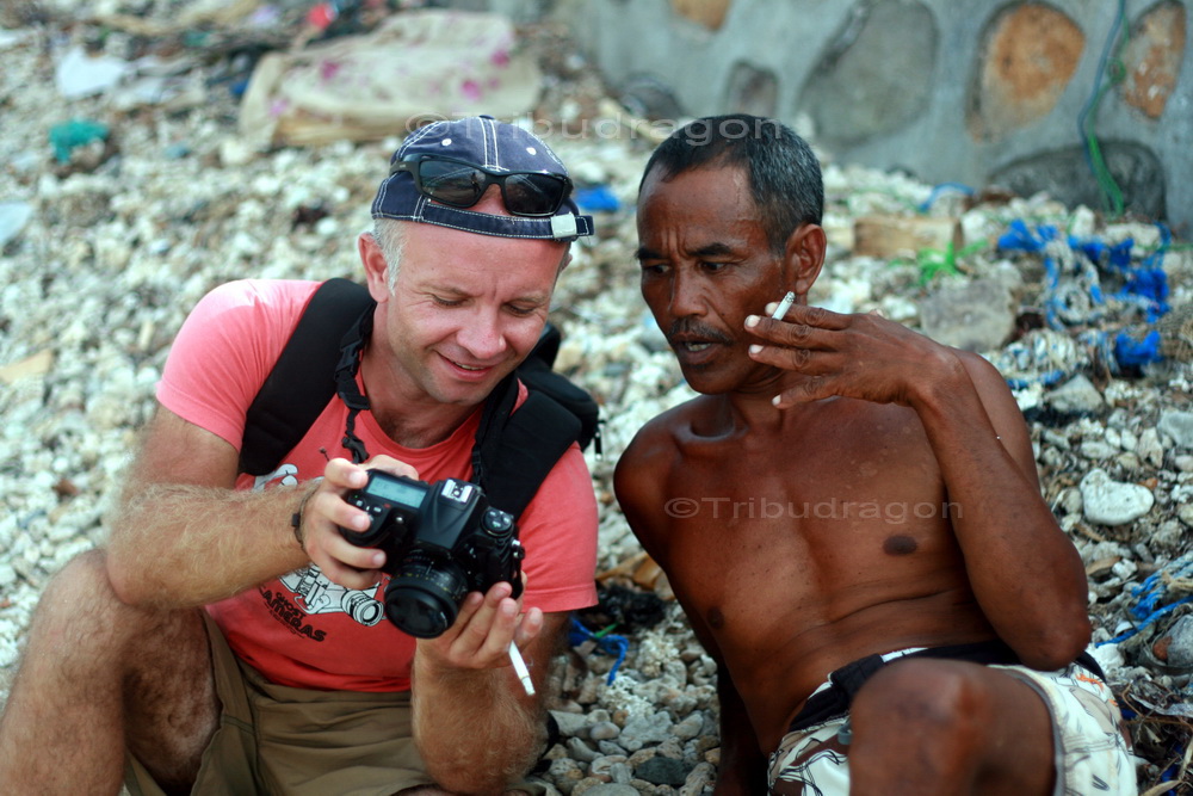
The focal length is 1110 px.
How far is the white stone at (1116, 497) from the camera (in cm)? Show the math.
Endpoints: (1081, 498), (1153, 498)
True size ≈ 22.8 cm
Apparent size = 1153 - 1081 = 72 px
Distance = focal length · true size / apparent size = 1110 · 22.8 / 72 = 351.5 cm
